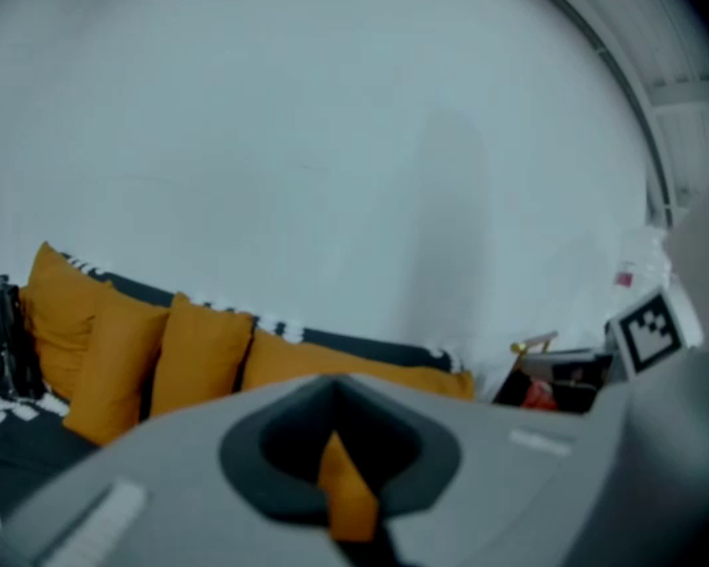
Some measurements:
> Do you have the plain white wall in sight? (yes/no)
yes
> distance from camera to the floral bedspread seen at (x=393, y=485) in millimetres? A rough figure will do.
I can't answer that: there isn't a floral bedspread in the photo.
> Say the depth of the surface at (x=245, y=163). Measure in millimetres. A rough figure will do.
354 mm
